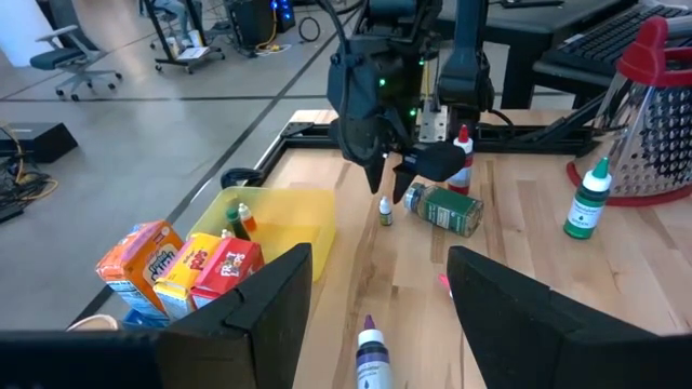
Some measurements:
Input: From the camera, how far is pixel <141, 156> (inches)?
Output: 107.0
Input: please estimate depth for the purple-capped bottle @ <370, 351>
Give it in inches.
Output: 14.7
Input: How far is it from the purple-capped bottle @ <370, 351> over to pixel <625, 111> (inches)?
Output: 18.1
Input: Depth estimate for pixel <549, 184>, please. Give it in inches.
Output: 24.3
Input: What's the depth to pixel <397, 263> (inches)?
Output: 20.4
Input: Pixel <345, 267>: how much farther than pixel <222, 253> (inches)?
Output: 6.2
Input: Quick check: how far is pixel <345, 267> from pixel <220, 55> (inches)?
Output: 196.7
